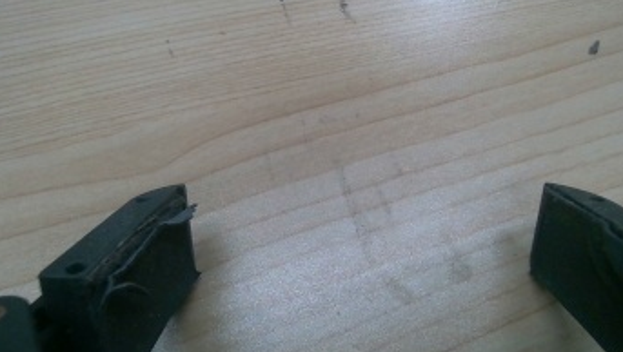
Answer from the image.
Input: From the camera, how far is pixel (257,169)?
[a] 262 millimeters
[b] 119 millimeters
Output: b
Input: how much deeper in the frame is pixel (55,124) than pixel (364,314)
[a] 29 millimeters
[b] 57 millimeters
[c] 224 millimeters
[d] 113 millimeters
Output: a
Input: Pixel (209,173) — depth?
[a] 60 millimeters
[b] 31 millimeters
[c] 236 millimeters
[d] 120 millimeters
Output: d
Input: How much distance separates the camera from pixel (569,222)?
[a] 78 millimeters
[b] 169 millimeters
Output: a
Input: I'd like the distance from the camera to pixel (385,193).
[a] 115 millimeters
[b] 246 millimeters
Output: a
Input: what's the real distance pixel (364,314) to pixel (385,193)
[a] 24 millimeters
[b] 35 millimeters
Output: b
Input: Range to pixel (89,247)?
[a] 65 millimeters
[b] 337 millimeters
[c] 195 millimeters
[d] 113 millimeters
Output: a
